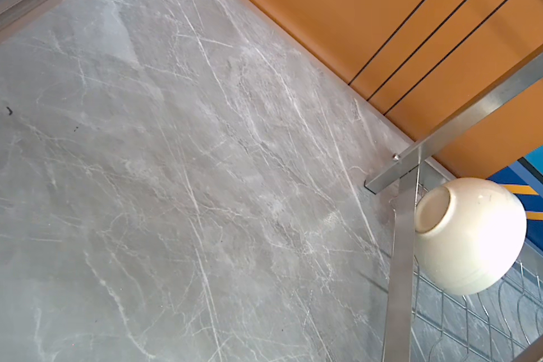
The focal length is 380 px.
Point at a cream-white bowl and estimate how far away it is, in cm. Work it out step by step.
Pixel: (469, 213)
Opposite edges: (470, 178), (470, 294)
Size in pixels = 294 − 178 = 116 px
Real size ≈ 10.3 cm
Distance from the camera = focal length × real size ÷ size in pixels = 380 × 10.3 ÷ 116 = 33.7 cm
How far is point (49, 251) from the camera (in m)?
0.248
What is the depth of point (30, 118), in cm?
27.6
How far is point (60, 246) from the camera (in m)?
0.253
